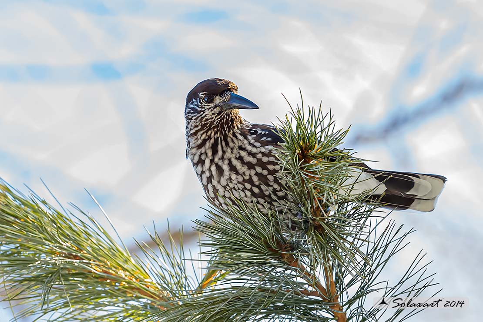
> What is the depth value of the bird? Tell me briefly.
About 646 mm from the camera.
